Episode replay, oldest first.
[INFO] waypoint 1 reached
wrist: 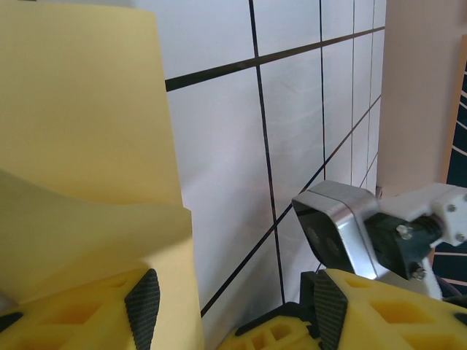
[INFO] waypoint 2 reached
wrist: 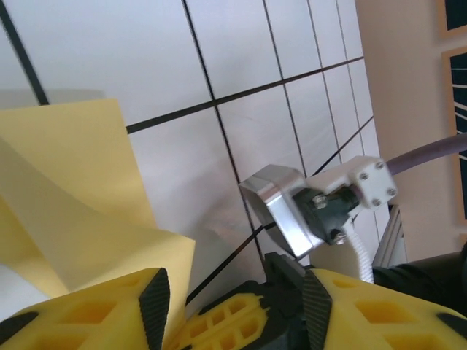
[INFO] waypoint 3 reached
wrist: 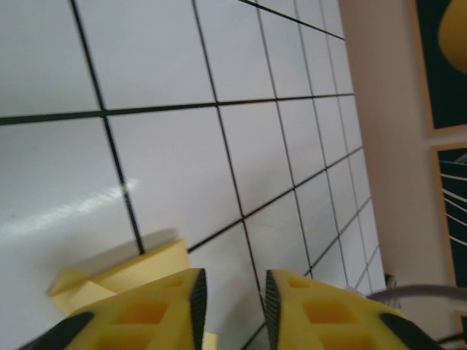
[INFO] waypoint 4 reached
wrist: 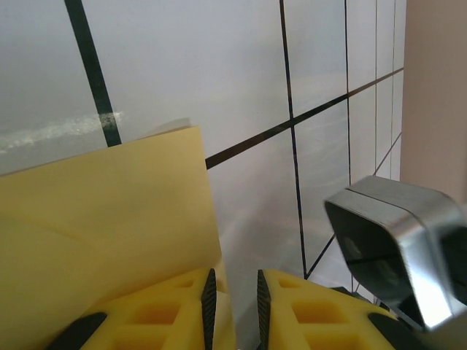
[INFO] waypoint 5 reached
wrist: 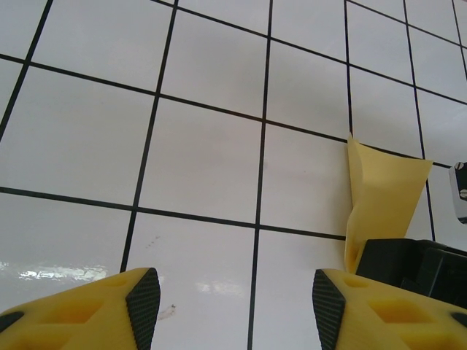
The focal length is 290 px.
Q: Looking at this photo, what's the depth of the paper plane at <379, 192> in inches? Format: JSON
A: {"value_in": 11.3}
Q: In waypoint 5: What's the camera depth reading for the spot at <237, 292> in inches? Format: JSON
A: {"value_in": 8.8}
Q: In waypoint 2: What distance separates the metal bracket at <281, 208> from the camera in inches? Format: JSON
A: {"value_in": 5.3}
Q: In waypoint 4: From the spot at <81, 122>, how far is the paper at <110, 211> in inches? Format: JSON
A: {"value_in": 0.9}
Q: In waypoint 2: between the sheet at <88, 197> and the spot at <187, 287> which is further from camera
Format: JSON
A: {"value": "spot at <187, 287>"}
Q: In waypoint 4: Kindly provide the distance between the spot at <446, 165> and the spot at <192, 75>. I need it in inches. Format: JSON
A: {"value_in": 22.6}
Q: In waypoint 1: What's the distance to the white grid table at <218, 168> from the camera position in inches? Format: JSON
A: {"value_in": 5.2}
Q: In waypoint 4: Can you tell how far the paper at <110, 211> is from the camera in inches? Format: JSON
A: {"value_in": 2.9}
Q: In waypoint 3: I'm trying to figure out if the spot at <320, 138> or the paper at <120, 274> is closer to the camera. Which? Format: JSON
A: {"value": "paper at <120, 274>"}
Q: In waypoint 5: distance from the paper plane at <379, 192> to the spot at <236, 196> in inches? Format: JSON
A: {"value_in": 5.9}
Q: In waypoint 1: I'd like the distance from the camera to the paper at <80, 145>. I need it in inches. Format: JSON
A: {"value_in": 3.0}
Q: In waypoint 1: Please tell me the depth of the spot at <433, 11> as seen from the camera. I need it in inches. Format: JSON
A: {"value_in": 17.4}
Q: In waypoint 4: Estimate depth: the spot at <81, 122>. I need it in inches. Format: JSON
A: {"value_in": 2.6}
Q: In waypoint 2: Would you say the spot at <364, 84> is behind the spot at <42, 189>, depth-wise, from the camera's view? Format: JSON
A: {"value": true}
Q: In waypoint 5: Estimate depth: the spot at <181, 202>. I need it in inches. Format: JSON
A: {"value_in": 9.0}
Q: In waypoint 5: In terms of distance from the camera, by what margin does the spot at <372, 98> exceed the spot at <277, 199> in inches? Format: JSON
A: {"value_in": 2.8}
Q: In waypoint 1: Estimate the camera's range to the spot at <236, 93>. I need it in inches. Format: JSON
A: {"value_in": 5.3}
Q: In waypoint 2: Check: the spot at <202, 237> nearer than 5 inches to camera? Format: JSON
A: {"value": false}
